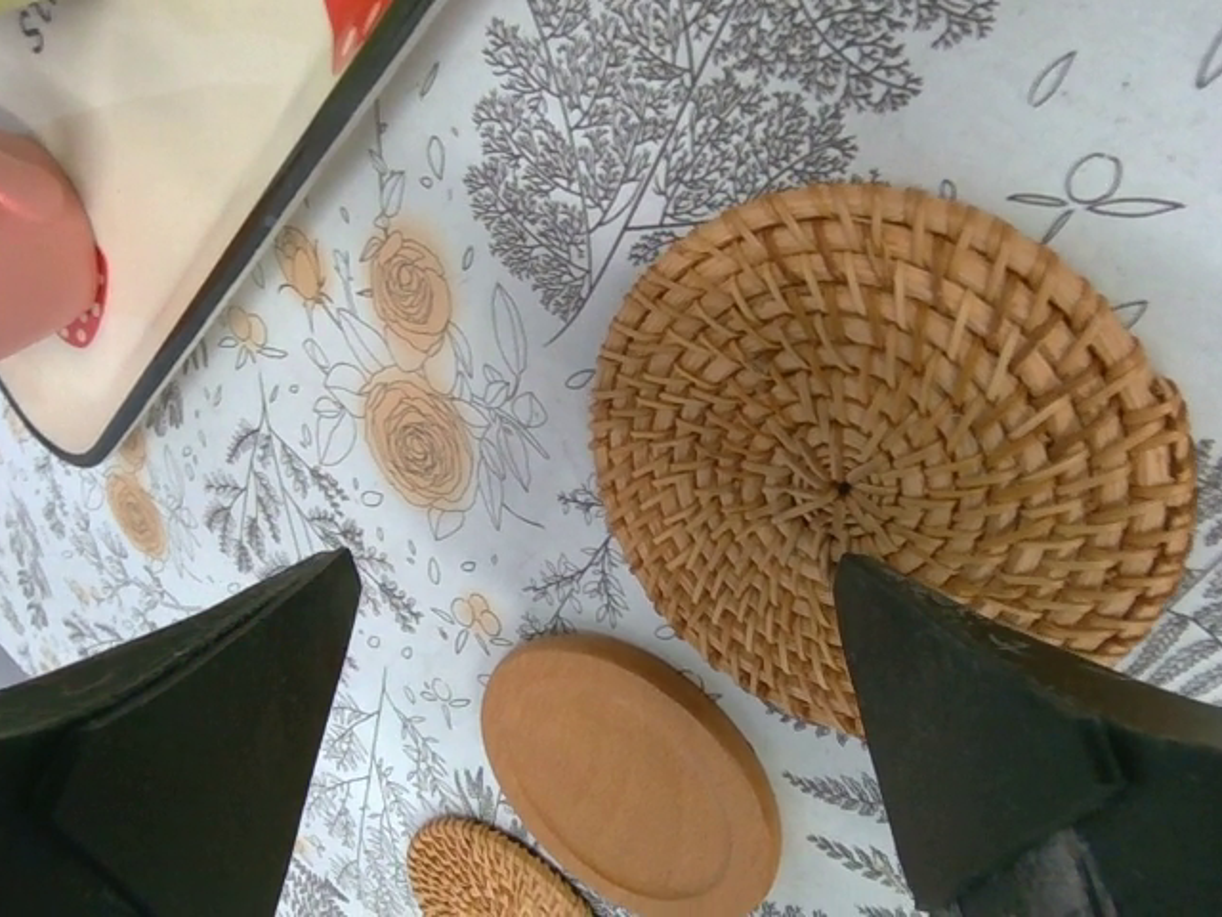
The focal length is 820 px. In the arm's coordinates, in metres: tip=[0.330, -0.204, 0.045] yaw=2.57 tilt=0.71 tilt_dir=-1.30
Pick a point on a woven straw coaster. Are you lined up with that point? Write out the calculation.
Woven straw coaster: pixel (879, 390)
Where the gripper would land, going straight down: (669, 509)
Gap right in the picture ≈ 0.039 m
Gap up in the picture ≈ 0.034 m
Picture right, in the arm's axes = (cos(yaw), sin(yaw)) = (cos(2.57), sin(2.57)) = (-0.841, 0.541)
Picture up, in the arm's axes = (-sin(yaw), cos(yaw)) = (-0.541, -0.841)
Move = gap right · picture right + gap up · picture up = 0.039 · (-0.841, 0.541) + 0.034 · (-0.541, -0.841) = (-0.051, -0.007) m
Goal = tip + move = (0.330, -0.204) + (-0.051, -0.007) = (0.279, -0.211) m
Length of the move = √((-0.051)² + (-0.007)²) = 0.051 m
Lined up (within 0.02 m)? 0.051 ≥ 0.02, so no
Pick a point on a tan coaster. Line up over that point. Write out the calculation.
Tan coaster: pixel (621, 759)
Where the gripper would land, going straight down: (669, 509)
Gap right in the picture ≈ -0.012 m
Gap up in the picture ≈ -0.077 m
Picture right, in the arm's axes = (cos(yaw), sin(yaw)) = (cos(2.57), sin(2.57)) = (-0.841, 0.541)
Picture up, in the arm's axes = (-sin(yaw), cos(yaw)) = (-0.541, -0.841)
Move = gap right · picture right + gap up · picture up = -0.012 · (-0.841, 0.541) + (-0.077) · (-0.541, -0.841) = (0.052, 0.058) m
Goal = tip + move = (0.330, -0.204) + (0.052, 0.058) = (0.382, -0.146) m
Length of the move = √(0.052² + 0.058²) = 0.078 m
Lined up to begin with (within 0.02 m)? 0.078 ≥ 0.02, so no
